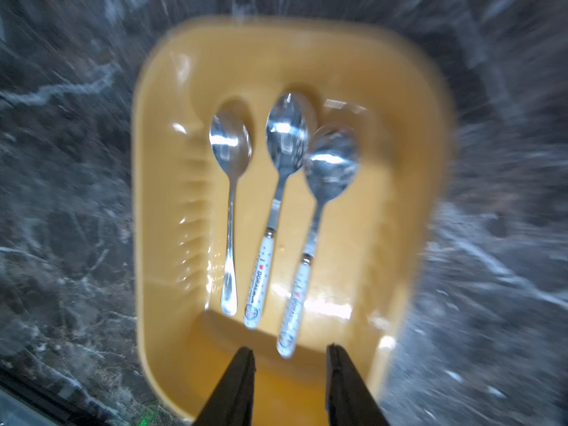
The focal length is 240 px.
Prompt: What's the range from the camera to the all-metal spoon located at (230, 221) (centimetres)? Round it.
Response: 20

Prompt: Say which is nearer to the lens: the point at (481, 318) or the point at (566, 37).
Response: point at (566, 37)

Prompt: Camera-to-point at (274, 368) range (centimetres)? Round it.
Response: 21

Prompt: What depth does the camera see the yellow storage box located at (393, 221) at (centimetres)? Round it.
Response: 16

